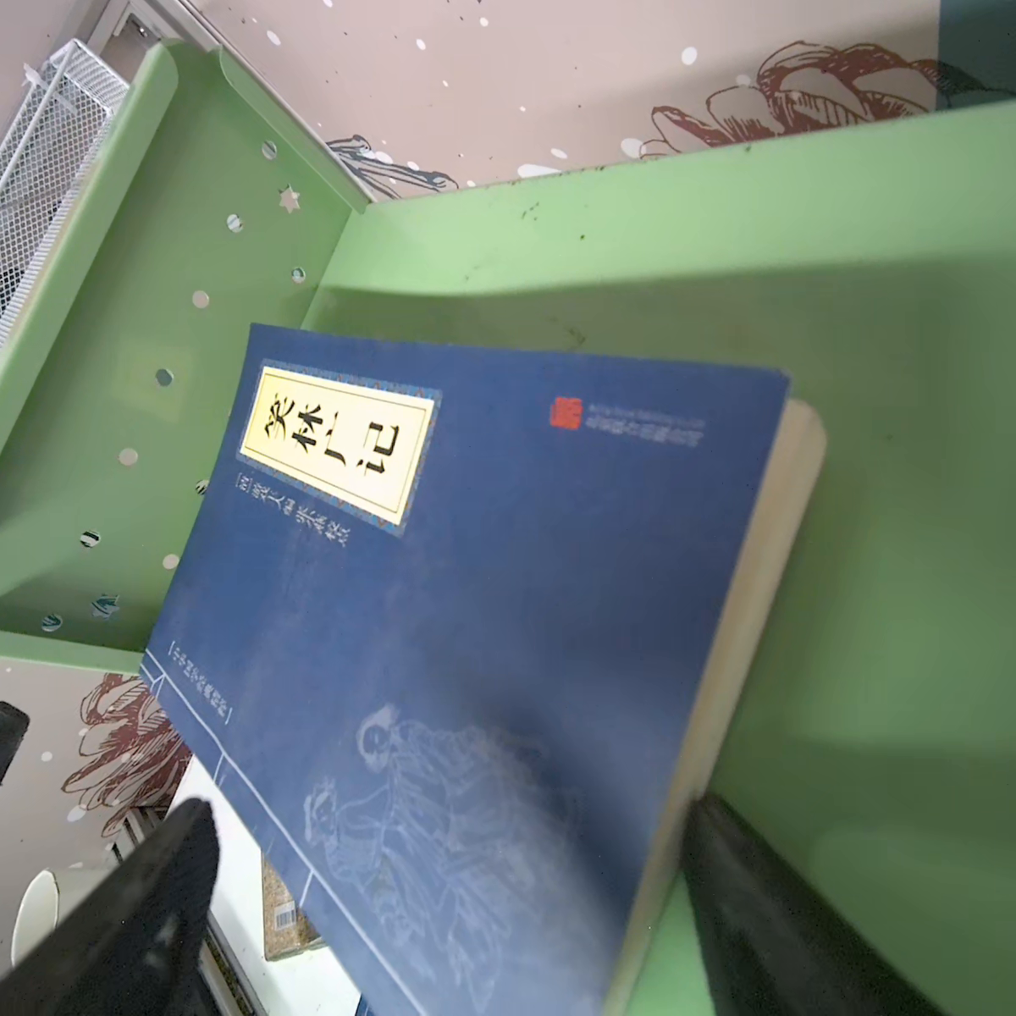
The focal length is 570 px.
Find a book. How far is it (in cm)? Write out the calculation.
Pixel: (473, 590)
Opposite edges: (347, 971), (551, 353)
Apparent span = sqrt((551 - 347)^2 + (971 - 353)^2) = 651 px
Actual span ≈ 12.8 cm
Depth = focal length * actual span / apparent span = 570 * 12.8 / 651 = 11.2 cm
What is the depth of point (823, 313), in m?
0.114
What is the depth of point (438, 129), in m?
0.530
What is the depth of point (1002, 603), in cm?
8.5
